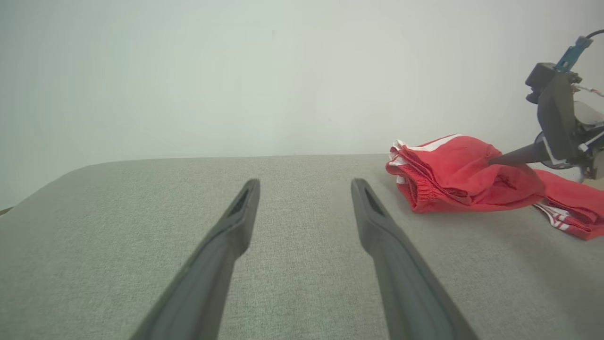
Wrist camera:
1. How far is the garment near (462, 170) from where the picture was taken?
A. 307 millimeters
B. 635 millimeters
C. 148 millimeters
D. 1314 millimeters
A.
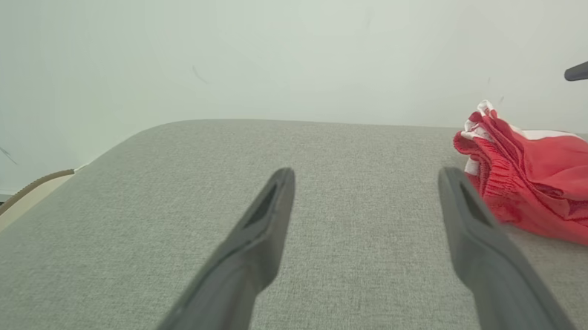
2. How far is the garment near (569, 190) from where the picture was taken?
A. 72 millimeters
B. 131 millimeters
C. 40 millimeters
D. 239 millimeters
D.
